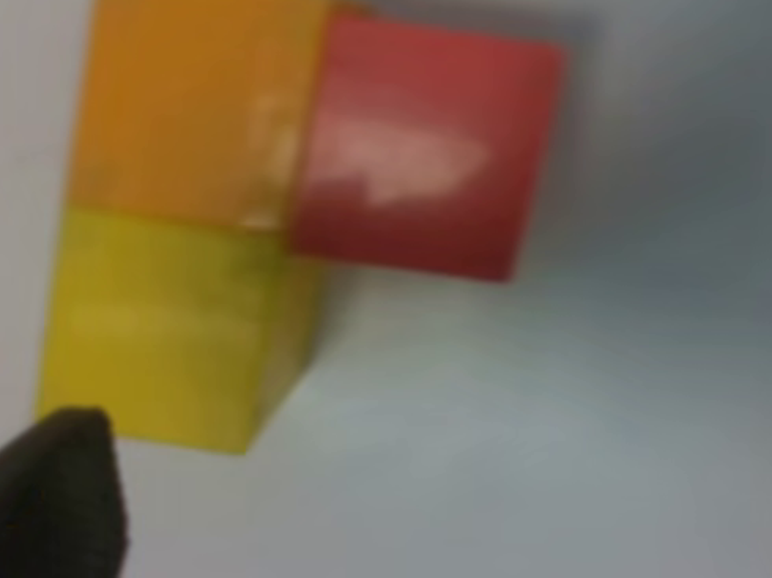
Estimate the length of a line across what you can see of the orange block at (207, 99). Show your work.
True size ≈ 3.6 cm
Edge pixels: (87, 81), (306, 115)
Size in pixels = √((306 - 87)² + (115 - 81)²) = 222 px
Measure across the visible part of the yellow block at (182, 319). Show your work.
True size ≈ 3.6 cm
Edge pixels: (165, 441), (195, 227)
Size in pixels = √((195 - 165)² + (441 - 227)²) = 216 px
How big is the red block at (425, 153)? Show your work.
True size ≈ 4.0 cm
Edge pixels: (406, 266), (446, 30)
Size in pixels = √((446 - 406)² + (266 - 30)²) = 239 px
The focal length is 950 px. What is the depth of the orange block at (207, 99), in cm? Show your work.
Distance = focal length · true size / size in pixels = 950 · 3.6 / 222 = 15.4 cm
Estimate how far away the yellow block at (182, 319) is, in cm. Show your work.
Distance = focal length · true size / size in pixels = 950 · 3.6 / 216 = 15.8 cm
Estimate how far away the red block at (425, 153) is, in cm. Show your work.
Distance = focal length · true size / size in pixels = 950 · 4.0 / 239 = 15.9 cm
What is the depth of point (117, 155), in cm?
15.6
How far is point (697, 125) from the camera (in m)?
0.195
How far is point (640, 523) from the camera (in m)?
0.208
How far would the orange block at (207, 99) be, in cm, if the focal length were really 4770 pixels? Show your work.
Distance = focal length · true size / size in pixels = 4770 · 3.6 / 222 = 77.4 cm
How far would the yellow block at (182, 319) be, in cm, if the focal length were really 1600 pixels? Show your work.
Distance = focal length · true size / size in pixels = 1600 · 3.6 / 216 = 26.7 cm
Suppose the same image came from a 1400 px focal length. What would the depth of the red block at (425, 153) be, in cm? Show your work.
Distance = focal length · true size / size in pixels = 1400 · 4.0 / 239 = 23.4 cm
